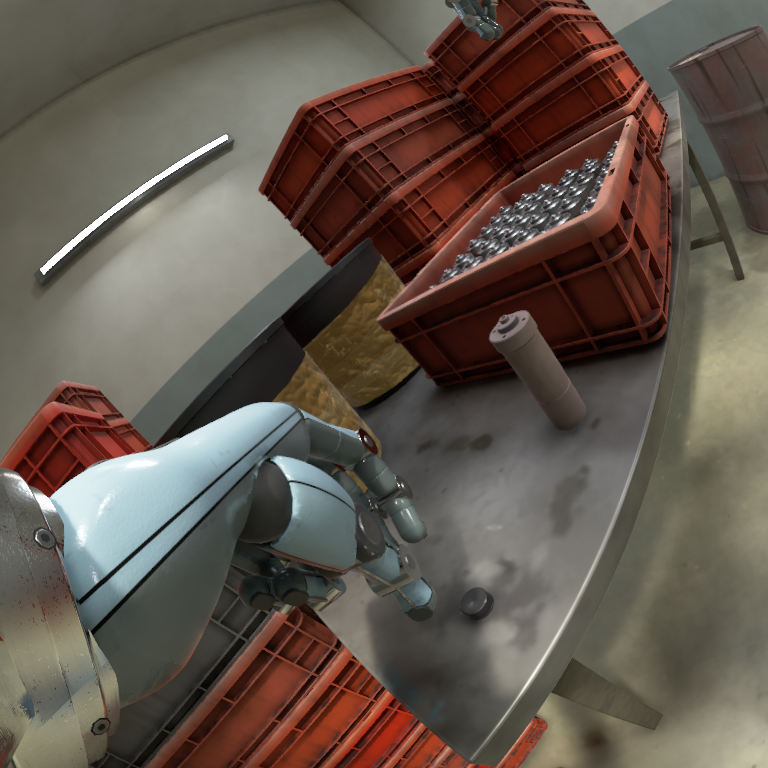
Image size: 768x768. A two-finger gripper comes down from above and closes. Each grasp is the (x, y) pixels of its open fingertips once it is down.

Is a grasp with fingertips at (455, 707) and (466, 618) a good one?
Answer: No

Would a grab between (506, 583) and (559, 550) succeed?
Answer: No

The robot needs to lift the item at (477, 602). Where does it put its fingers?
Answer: [[457, 630], [499, 578]]

